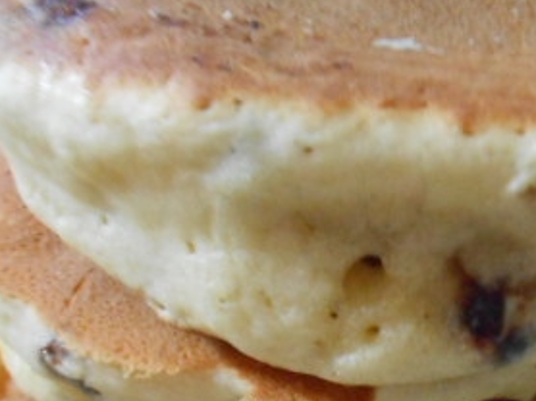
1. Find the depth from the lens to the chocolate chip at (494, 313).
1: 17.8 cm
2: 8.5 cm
1
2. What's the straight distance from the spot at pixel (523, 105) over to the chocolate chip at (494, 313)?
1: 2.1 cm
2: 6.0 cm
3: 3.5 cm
1
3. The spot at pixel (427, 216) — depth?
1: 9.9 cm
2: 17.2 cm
2
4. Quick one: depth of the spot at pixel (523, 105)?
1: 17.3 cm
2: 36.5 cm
1
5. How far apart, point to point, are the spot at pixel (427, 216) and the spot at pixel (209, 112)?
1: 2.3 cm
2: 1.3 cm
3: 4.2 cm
1
